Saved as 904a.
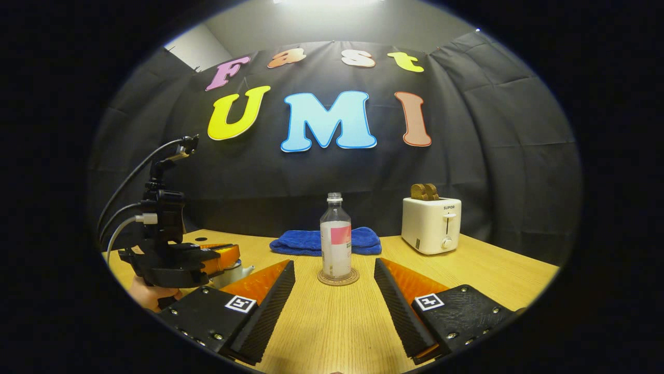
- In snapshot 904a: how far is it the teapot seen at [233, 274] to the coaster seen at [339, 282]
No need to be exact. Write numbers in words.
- nineteen centimetres
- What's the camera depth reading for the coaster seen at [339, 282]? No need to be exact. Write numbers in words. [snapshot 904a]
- twenty-seven centimetres
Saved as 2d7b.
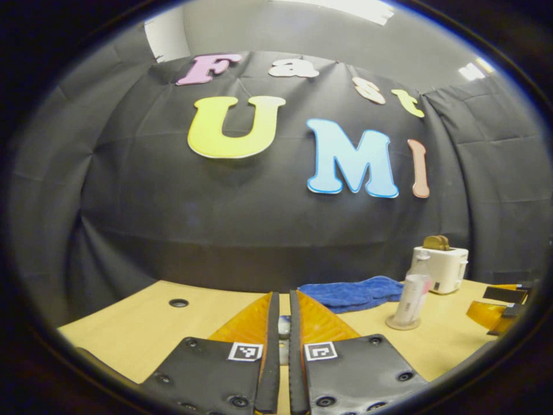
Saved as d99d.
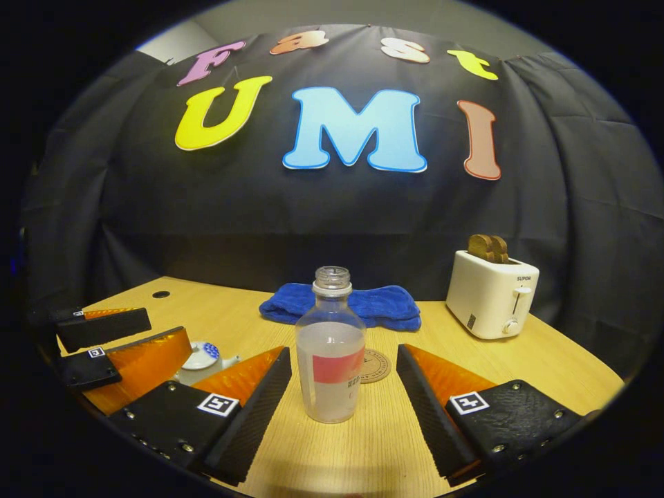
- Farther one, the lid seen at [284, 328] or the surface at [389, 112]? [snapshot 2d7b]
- the surface at [389, 112]
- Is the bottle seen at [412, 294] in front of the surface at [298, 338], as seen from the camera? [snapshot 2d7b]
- no
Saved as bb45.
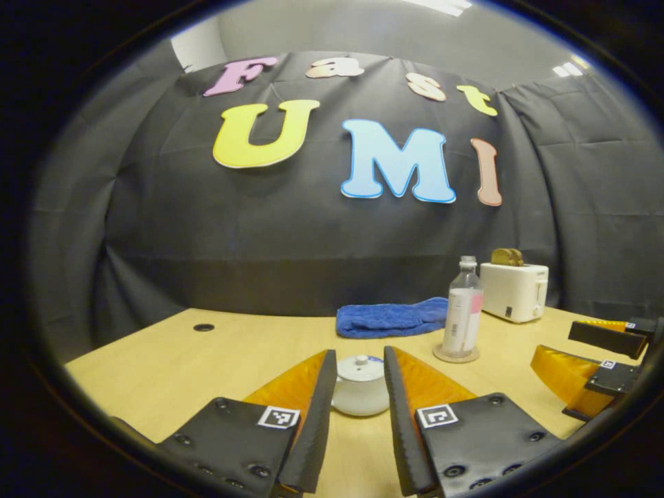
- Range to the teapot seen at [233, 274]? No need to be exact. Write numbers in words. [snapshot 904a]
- twenty centimetres
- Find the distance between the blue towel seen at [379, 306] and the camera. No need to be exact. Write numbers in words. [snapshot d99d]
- forty-two centimetres
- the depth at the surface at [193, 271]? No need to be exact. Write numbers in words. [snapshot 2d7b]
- fifty-nine centimetres
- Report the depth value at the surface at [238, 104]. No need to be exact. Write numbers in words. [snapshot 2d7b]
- sixty-seven centimetres
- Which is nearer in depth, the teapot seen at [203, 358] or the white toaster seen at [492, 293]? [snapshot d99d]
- the teapot
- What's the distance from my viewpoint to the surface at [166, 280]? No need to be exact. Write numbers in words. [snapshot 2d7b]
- fifty-eight centimetres
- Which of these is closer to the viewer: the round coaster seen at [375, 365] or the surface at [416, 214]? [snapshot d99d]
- the round coaster seen at [375, 365]
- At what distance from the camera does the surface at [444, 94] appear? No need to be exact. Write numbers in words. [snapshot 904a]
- fifty-six centimetres
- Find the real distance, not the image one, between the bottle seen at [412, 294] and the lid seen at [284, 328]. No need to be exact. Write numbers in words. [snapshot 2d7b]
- thirty-nine centimetres
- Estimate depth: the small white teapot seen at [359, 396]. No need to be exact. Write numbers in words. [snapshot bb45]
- twenty-one centimetres
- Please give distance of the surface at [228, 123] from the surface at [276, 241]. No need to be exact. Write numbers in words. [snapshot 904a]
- sixty-two centimetres
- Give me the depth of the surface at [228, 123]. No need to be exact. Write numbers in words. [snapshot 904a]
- fifty-eight centimetres
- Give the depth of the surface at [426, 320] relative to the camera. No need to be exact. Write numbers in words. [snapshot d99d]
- forty-two centimetres
